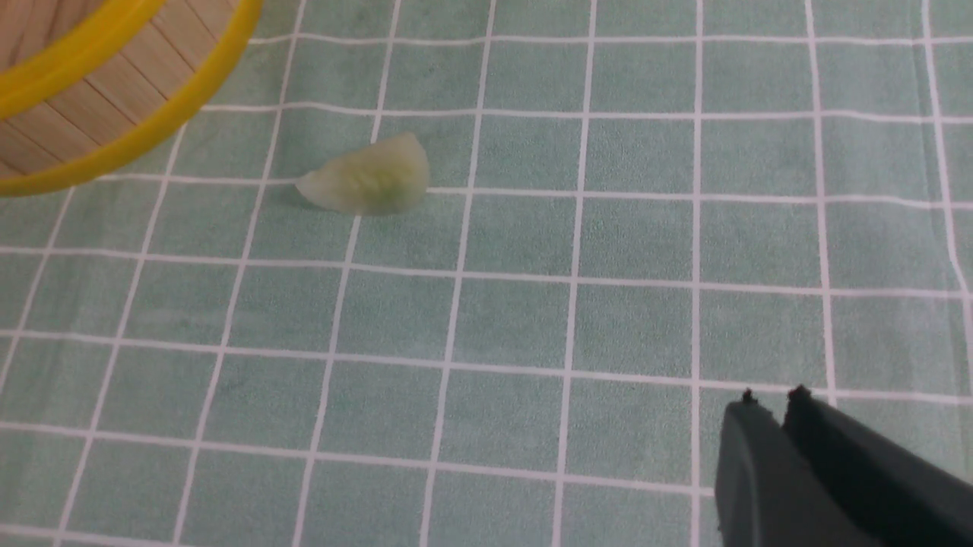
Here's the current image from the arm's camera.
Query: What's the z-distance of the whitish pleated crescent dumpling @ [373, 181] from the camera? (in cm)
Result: 29.6 cm
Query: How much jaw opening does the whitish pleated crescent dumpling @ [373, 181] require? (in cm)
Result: 2.9 cm
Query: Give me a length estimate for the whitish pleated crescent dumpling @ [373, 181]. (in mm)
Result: 54 mm
